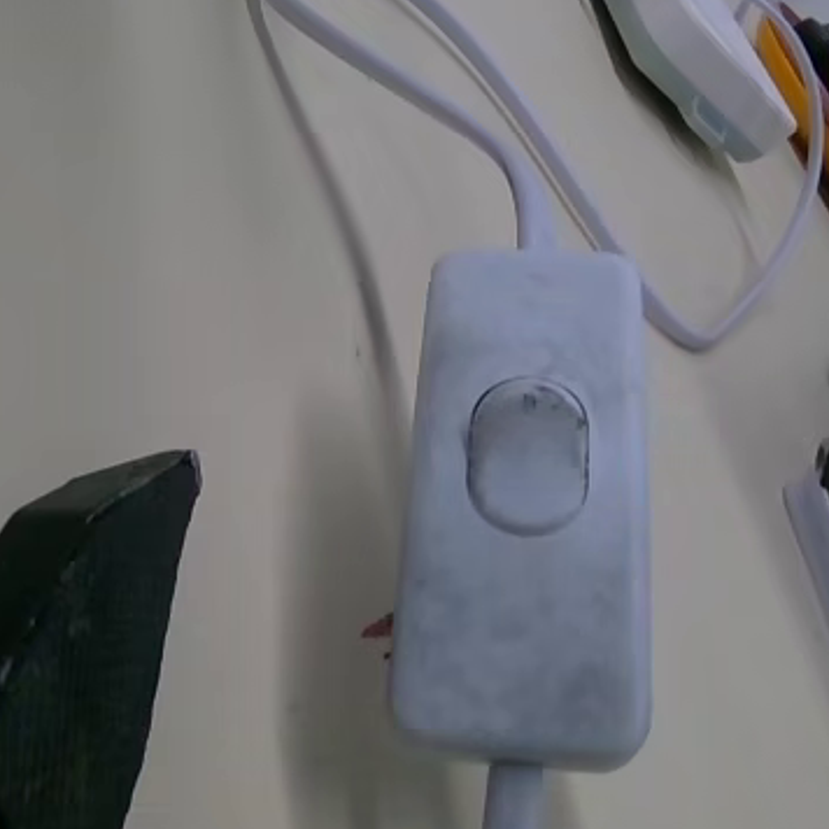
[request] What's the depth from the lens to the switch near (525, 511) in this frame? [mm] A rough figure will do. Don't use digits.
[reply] Ninety-six millimetres.
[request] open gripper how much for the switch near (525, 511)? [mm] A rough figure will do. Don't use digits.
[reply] Thirteen millimetres.
